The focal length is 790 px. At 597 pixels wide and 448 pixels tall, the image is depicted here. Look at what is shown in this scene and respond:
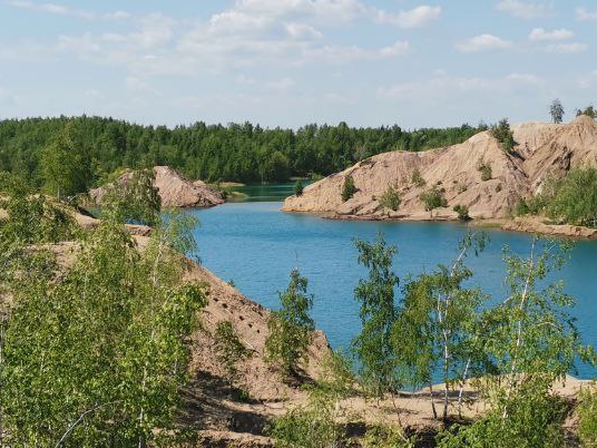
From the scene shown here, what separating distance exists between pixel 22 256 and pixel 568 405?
2830 cm

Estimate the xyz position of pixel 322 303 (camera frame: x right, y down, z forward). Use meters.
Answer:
(2.38, 7.68, 75.15)

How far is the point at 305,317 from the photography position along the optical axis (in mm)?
50142

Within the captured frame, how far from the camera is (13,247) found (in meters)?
29.4

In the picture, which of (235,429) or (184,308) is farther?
(235,429)

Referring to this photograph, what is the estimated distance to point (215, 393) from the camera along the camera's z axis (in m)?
44.7

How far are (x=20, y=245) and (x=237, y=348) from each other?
17.5 m

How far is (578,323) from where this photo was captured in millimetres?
66433

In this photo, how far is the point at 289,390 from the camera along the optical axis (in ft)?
159

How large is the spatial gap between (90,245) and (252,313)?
57.3 ft

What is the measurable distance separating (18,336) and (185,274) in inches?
1059

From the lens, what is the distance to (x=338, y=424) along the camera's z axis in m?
38.3

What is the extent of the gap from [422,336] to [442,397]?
8.68m

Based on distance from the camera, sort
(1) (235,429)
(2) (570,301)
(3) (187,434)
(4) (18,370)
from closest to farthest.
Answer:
(4) (18,370) → (2) (570,301) → (3) (187,434) → (1) (235,429)

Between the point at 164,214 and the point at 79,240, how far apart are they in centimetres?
557

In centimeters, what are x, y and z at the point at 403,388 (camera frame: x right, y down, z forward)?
(660, 1026, 4860)

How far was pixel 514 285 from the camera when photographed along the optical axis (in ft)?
85.7

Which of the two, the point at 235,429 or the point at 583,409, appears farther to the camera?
the point at 235,429

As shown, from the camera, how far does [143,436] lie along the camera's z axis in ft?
78.4

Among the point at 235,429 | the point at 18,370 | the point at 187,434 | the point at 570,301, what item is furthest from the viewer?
the point at 235,429

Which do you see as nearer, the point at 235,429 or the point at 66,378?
the point at 66,378

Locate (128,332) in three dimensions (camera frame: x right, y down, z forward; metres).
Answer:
(-5.25, 3.41, 24.82)

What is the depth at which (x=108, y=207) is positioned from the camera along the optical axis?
4285cm
